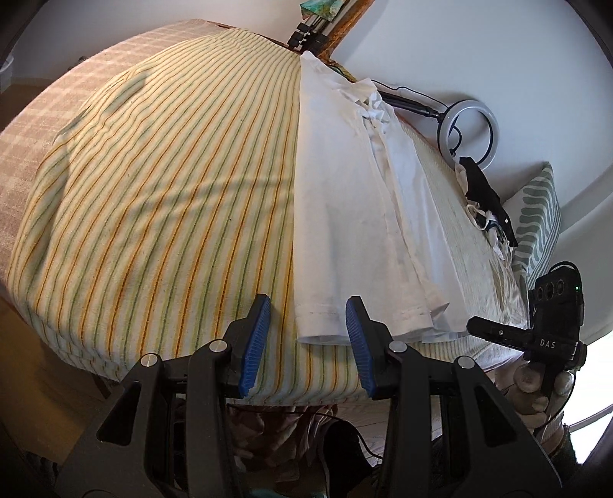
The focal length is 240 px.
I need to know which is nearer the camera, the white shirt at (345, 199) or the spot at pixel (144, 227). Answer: spot at pixel (144, 227)
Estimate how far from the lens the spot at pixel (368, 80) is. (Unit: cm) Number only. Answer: 37.2
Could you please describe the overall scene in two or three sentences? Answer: The photo looks down at a surface covered with striped fabric, with a piece of white clothing laid out on it. Two blue-tipped gripper fingers reach in from the bottom edge, and a second black robotic device is at the right. A ring-shaped object on a dark arm stands near the pale wall at the back.
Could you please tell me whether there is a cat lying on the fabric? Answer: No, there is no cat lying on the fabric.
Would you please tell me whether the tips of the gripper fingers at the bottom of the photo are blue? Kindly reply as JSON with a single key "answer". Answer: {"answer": "yes"}
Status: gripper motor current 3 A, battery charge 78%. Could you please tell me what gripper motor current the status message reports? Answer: The reported gripper motor current is 3 A.
